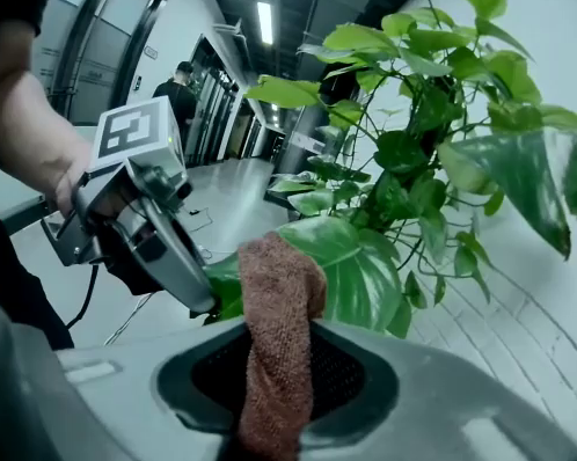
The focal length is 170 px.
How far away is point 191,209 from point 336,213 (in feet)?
7.24

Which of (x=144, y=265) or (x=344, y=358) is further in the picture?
(x=144, y=265)

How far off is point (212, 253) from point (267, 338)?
1657mm

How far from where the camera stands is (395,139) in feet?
0.98

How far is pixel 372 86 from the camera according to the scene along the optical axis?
35.6 cm

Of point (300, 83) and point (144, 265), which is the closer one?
point (144, 265)

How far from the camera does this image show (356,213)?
34.7cm

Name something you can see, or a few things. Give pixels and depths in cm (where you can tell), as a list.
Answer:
- person (177, 89)
- brown cloth (277, 313): 7.9 cm

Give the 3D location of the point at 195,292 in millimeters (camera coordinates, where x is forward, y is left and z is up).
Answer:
(110, 65, -44)

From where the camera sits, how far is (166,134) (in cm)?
10.2

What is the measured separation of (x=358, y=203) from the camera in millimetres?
361

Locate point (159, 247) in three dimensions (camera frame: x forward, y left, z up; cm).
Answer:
(10.0, 8.6, -1.2)

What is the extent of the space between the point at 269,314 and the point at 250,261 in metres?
0.03

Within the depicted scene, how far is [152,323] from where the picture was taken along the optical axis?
746 mm

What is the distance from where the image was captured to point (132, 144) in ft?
0.30

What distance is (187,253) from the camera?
0.12 metres

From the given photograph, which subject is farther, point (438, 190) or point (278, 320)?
point (438, 190)

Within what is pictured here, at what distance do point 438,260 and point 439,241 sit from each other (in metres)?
0.03
